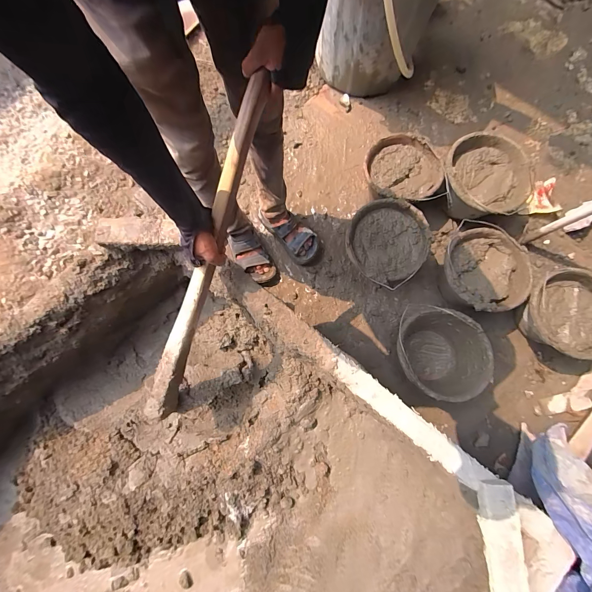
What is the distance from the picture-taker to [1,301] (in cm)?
95.5

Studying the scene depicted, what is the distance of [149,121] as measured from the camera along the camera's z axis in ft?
1.320

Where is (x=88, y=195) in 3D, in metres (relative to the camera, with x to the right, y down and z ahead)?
(-0.737, -0.357, 1.055)

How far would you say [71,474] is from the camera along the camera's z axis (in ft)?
2.508

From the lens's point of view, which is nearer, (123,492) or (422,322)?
(123,492)

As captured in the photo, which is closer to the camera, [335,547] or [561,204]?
[335,547]

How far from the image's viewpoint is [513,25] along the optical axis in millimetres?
1294

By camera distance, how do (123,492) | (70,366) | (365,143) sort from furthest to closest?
(365,143) → (70,366) → (123,492)

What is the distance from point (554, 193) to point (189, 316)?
1333 millimetres

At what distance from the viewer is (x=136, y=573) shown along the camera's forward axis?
83.3 centimetres

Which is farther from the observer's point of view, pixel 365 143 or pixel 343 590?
pixel 365 143

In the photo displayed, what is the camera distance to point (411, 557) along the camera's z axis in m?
0.750

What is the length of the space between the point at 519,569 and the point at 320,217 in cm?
100.2

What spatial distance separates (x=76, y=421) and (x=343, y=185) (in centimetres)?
115.3

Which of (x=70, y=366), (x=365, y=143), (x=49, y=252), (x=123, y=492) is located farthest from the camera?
(x=365, y=143)

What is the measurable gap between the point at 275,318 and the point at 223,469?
47.0 centimetres

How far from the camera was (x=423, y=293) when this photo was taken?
1034 mm

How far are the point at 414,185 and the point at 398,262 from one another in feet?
0.904

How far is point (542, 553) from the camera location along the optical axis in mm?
545

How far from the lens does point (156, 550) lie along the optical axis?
2.749 ft

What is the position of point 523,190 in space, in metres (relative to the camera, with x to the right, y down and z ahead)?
(0.706, -0.326, 0.921)

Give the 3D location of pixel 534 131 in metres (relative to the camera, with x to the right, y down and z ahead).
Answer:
(0.934, -0.642, 1.160)

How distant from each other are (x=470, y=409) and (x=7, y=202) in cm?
169.3
